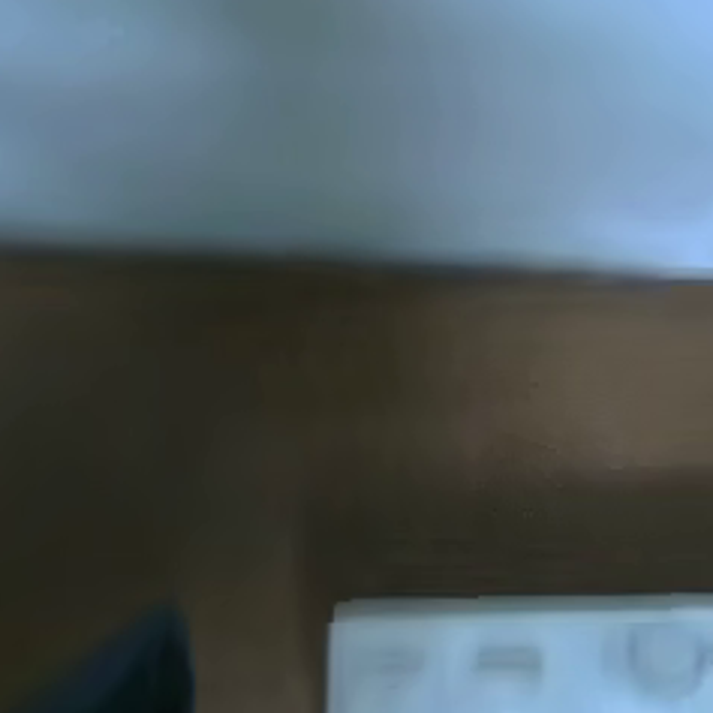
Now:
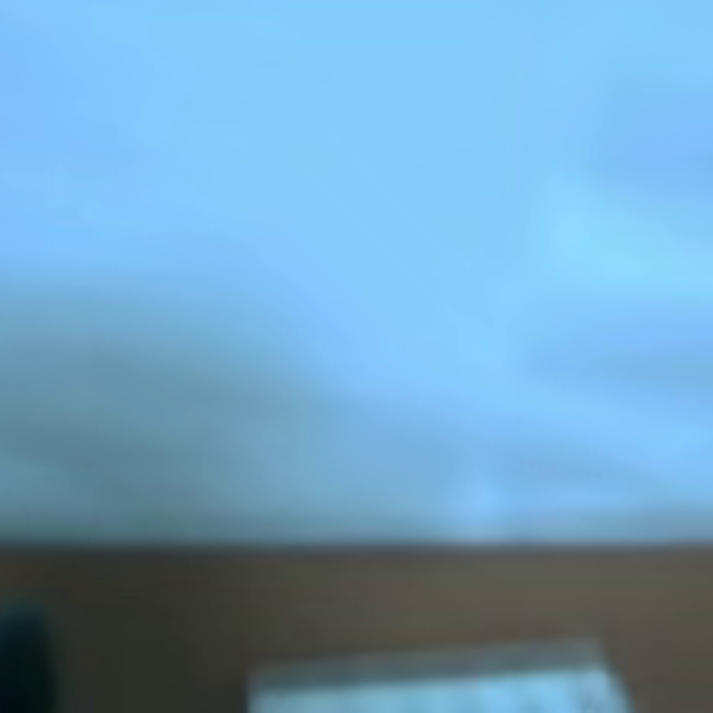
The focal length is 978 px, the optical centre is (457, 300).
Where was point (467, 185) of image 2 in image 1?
out of view
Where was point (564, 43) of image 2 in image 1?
out of view
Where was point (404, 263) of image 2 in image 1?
out of view
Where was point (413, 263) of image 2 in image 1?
out of view
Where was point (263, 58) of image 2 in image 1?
out of view
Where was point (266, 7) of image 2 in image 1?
out of view
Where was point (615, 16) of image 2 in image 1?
out of view
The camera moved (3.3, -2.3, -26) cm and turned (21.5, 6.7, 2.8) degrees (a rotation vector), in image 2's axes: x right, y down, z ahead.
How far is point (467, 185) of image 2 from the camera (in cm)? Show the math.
In image 1: out of view, so can't triangulate
Depth by eye ≈ 45.4 cm
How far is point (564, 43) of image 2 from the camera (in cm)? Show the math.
In image 1: out of view, so can't triangulate
Depth by eye ≈ 40.8 cm
